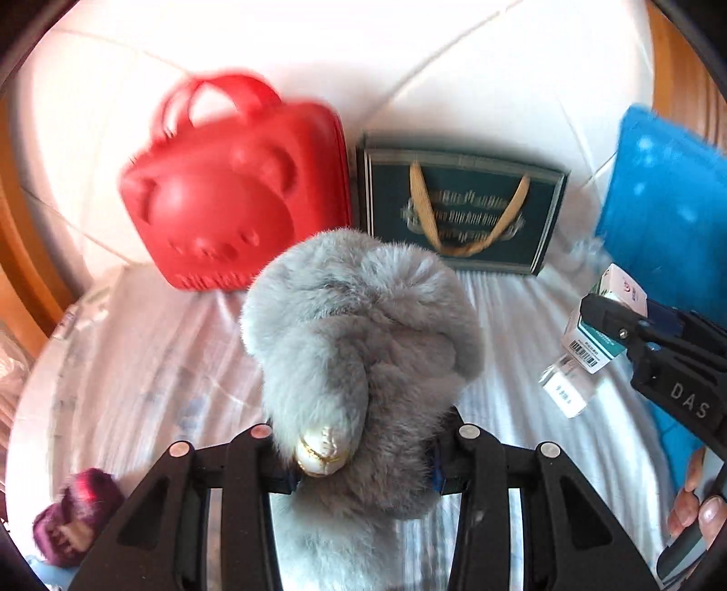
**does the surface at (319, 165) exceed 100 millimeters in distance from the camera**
Yep.

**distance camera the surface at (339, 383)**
7.4 centimeters.

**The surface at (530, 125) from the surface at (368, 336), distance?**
51.3 centimeters.

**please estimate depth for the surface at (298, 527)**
6.9 centimeters.

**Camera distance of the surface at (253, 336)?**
9.7 centimeters.

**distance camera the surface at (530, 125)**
34.9 centimeters.

